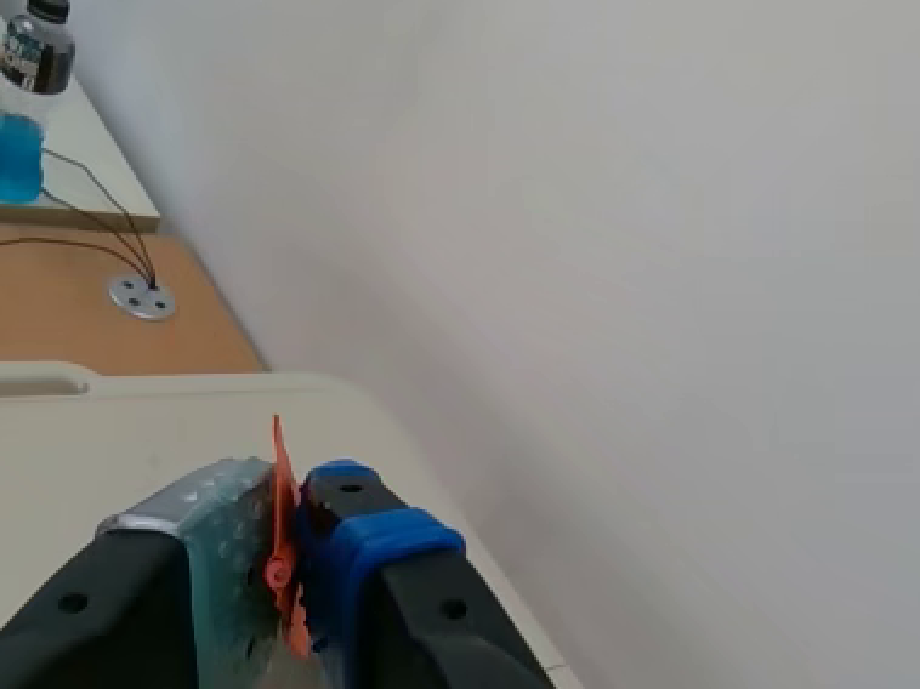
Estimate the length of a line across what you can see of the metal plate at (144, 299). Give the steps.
Physical span ~ 7.4 cm
Edge pixels: (110, 285), (176, 311)
Span in the image = sqrt((176 - 110)**2 + (311 - 285)**2) = 71 px
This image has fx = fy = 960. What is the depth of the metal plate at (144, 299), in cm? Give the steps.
Depth = focal length * physical span / span in the image = 960 * 7.4 / 71 = 100.1 cm
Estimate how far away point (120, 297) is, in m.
1.009
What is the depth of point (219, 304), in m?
1.083
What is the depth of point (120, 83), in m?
1.230
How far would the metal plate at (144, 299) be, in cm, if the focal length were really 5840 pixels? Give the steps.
Depth = focal length * physical span / span in the image = 5840 * 7.4 / 71 = 608.7 cm
